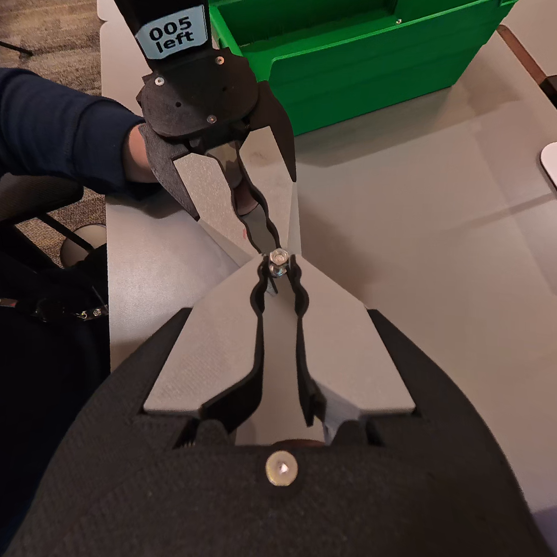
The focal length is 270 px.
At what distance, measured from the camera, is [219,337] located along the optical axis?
8.3cm

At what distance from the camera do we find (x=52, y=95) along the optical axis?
0.275 metres

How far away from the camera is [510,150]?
0.332 metres

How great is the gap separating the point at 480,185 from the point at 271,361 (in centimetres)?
31.3

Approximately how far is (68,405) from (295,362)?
0.840ft

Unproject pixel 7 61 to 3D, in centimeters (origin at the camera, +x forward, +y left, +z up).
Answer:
(153.1, 150.4, 120.4)

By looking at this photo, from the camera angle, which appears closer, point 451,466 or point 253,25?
point 451,466

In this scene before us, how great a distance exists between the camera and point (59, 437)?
283mm

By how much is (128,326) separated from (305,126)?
0.301 m

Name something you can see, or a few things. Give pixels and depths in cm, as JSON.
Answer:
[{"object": "green plastic bin", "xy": [359, 41], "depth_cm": 25.1}]

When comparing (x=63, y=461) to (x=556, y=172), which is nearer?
(x=63, y=461)

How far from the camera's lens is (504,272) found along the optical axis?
0.913 ft

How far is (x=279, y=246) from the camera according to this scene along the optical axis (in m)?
0.160

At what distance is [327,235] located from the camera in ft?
0.971

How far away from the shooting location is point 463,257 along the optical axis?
28.5 cm

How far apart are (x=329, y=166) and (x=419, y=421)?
0.318m

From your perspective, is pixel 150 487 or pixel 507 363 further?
pixel 507 363

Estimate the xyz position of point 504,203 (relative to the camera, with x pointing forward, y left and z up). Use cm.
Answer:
(30.7, -25.8, 8.6)
